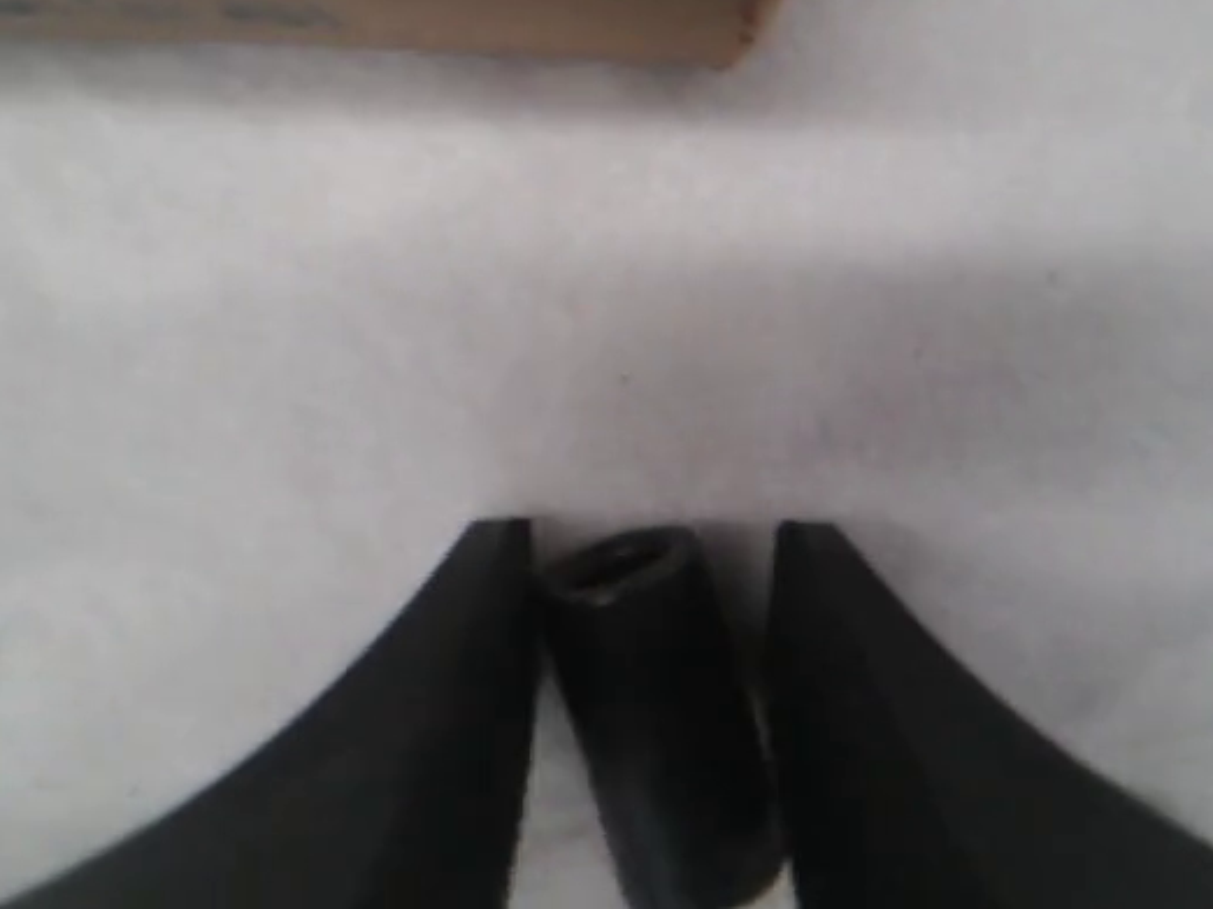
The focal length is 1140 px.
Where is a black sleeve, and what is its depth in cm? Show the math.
Pixel: (656, 726)
Edges: (582, 750), (749, 698)
Size in the image = √((749 - 582)² + (750 - 698)²) = 175 px
Real size ≈ 1.6 cm
Depth = focal length · real size / size in the image = 1140 · 1.6 / 175 = 10.4 cm
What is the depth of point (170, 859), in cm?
6.2
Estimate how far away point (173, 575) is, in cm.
12.1
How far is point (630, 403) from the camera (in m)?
0.122
